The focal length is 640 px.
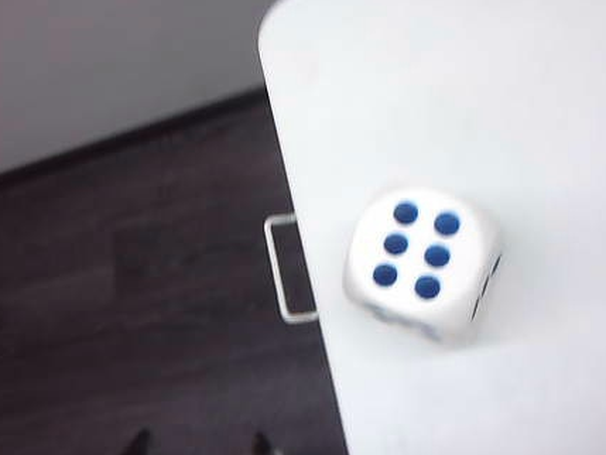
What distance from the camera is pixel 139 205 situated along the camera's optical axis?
141.2cm

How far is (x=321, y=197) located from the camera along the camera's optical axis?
50.2 centimetres

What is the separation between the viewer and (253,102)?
1361 mm

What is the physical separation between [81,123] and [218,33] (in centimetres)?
39.7

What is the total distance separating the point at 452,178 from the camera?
47.7cm

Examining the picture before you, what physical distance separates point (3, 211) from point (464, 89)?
1.333m

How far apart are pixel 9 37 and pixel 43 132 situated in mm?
325

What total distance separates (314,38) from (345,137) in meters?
0.100

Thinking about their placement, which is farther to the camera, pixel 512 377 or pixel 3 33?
pixel 3 33

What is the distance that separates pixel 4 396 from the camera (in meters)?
1.390

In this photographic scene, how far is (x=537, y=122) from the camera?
473 millimetres

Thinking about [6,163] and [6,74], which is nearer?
[6,74]

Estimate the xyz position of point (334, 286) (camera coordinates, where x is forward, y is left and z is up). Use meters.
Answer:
(0.478, -0.023, -0.043)

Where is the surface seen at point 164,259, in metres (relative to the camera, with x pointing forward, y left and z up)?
(1.358, 0.296, -0.068)

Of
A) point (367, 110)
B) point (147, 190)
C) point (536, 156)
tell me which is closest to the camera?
point (536, 156)

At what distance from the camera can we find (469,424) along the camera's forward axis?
0.428m

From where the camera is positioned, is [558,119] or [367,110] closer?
[558,119]

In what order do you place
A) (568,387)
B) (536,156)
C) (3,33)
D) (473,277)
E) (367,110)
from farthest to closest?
(3,33) → (367,110) → (536,156) → (568,387) → (473,277)

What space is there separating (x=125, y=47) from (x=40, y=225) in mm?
574

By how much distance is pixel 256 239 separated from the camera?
4.285 feet

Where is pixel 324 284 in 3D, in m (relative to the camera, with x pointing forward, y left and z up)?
(0.480, -0.016, -0.042)

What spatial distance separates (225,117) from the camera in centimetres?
140.7

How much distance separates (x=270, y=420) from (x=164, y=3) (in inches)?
30.00
